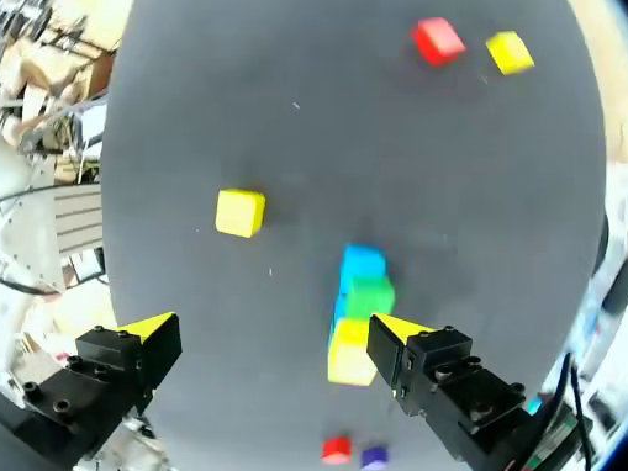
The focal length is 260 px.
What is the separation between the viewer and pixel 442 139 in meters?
0.198

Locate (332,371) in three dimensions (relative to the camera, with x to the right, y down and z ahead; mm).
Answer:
(14, 89, 154)

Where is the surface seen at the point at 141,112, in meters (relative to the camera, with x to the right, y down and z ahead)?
(-0.180, -0.131, 0.209)

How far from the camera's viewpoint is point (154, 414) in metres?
0.322

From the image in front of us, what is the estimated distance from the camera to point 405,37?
0.583 ft

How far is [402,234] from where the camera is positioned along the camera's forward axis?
21.9 centimetres

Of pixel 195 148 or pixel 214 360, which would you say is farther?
pixel 214 360

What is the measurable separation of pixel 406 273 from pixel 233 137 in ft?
0.645

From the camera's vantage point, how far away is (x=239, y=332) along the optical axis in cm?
25.4

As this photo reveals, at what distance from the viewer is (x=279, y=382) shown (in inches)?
10.52

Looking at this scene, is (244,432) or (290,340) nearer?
(290,340)

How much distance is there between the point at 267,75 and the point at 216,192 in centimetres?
11.7

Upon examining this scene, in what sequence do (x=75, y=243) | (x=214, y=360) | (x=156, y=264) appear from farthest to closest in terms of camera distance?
(x=75, y=243) → (x=214, y=360) → (x=156, y=264)

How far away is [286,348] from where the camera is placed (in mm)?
254

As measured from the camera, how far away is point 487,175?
20.0cm

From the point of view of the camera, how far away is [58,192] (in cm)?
34.5

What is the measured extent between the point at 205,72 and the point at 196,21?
7.2 centimetres

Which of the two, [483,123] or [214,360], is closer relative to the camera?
[483,123]

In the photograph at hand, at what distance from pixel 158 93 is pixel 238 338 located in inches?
10.87

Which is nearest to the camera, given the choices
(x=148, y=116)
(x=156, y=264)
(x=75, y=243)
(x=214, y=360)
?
(x=148, y=116)

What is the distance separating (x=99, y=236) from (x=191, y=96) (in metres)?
0.519

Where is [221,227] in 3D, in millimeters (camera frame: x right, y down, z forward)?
(-73, -6, 198)

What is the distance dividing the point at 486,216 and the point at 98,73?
1.705 metres
